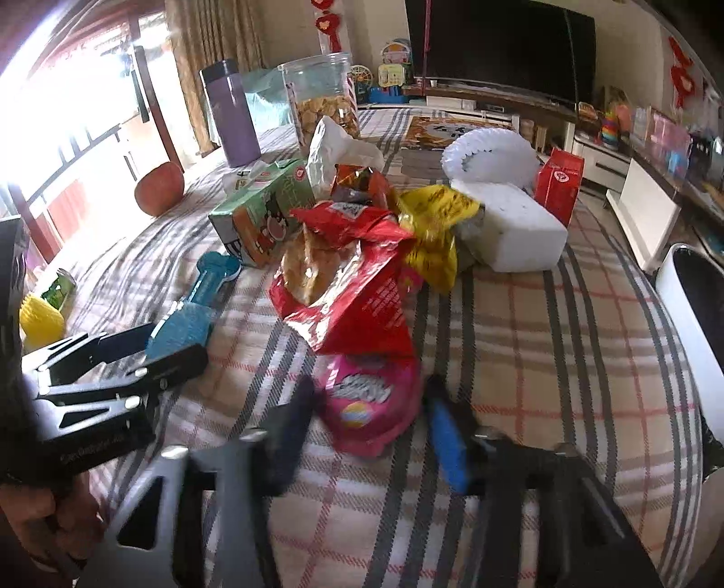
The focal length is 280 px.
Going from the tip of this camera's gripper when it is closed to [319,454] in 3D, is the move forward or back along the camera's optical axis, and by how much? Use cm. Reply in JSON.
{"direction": "back", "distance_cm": 2.1}

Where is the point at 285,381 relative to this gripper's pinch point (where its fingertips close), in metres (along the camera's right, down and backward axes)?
(-0.042, -0.001, -0.004)

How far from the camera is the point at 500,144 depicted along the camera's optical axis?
0.177 m

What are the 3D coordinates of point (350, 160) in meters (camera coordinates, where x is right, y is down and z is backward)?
(-0.015, -0.132, -0.221)

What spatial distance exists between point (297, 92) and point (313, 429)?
38.1 cm

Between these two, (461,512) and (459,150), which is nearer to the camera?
(461,512)

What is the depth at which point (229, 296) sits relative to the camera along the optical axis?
17.6 cm

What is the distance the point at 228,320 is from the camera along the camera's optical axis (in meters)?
0.163

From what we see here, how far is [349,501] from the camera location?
0.093 metres

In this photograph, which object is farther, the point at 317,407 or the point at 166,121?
the point at 166,121

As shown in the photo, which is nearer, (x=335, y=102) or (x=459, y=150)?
(x=459, y=150)

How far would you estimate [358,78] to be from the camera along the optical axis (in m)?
1.464

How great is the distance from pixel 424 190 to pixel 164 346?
0.180 meters

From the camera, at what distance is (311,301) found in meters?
0.120

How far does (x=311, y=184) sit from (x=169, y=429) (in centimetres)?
22.4

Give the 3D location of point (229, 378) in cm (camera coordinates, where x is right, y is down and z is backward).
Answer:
(-7.7, 3.8, -13.8)

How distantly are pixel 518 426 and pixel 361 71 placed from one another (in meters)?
2.205

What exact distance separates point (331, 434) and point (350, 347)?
0.123ft

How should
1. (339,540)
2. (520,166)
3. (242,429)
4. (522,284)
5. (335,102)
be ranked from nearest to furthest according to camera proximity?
(339,540)
(242,429)
(522,284)
(520,166)
(335,102)

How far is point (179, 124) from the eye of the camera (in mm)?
1520

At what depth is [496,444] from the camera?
70 mm

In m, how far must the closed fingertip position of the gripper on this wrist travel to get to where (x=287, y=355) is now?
0.047

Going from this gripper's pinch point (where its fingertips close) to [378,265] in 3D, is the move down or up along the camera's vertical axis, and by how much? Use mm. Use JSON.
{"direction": "up", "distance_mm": 53}

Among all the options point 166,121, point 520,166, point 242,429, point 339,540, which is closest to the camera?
point 339,540

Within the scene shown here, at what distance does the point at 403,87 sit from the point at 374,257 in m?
1.969

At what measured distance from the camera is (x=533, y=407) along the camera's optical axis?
4.12 inches

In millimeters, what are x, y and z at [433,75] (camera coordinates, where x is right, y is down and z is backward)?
(423, -1521, -1296)
